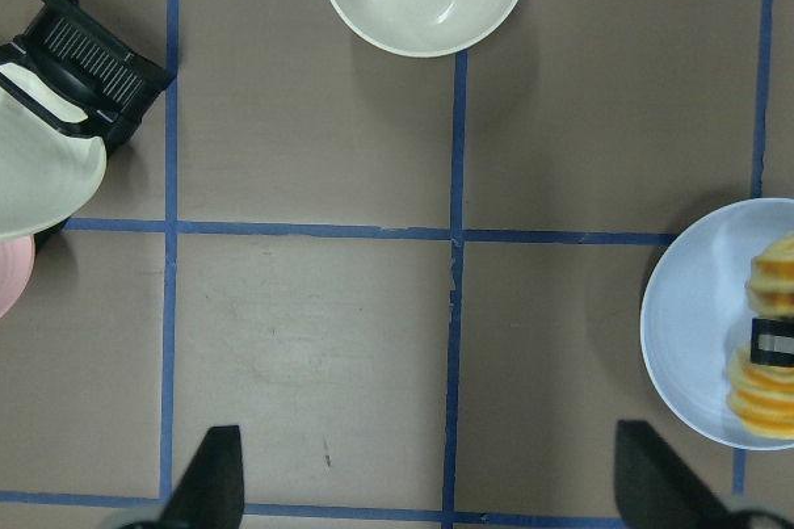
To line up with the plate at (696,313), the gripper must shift right.
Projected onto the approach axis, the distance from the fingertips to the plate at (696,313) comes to 34 cm.
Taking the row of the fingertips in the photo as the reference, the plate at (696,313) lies above it.
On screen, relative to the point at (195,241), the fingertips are lower.
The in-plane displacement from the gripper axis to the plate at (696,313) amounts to 25 cm to the right and 6 cm down.
